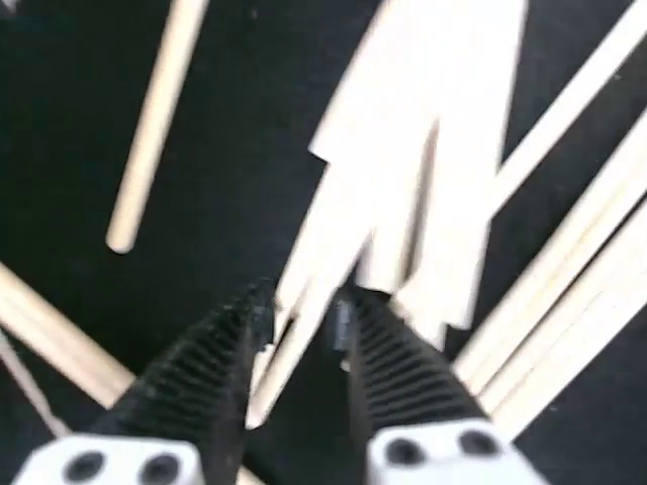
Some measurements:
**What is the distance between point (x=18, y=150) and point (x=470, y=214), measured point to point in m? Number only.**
0.119

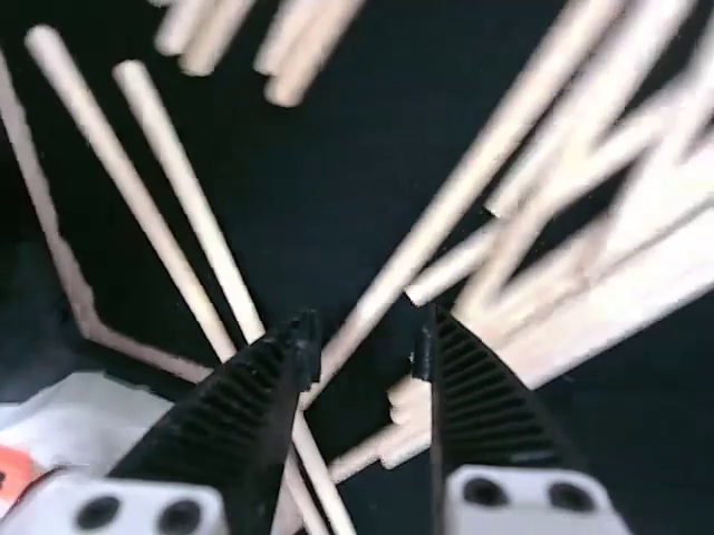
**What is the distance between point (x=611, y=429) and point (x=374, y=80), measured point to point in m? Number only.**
0.133

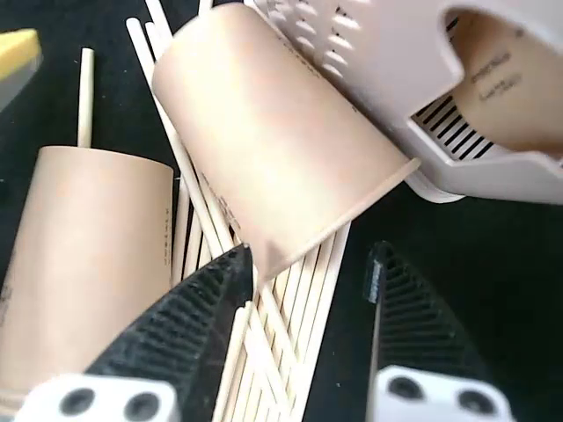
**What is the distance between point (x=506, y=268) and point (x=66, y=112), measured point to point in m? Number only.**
0.226

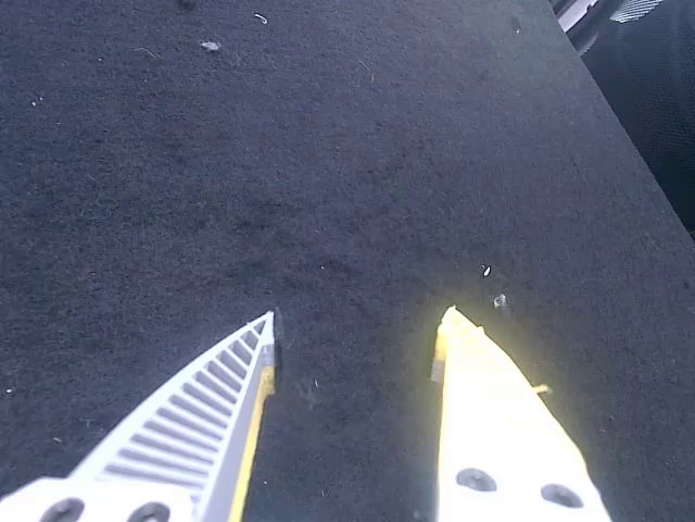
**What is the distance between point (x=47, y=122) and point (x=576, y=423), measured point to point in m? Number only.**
0.285

